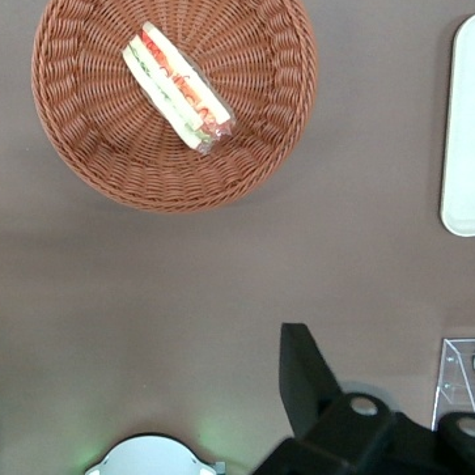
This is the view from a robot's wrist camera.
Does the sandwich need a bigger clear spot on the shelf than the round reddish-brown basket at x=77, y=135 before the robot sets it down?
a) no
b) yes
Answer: a
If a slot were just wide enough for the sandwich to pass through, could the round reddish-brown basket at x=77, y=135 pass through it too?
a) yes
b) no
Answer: b
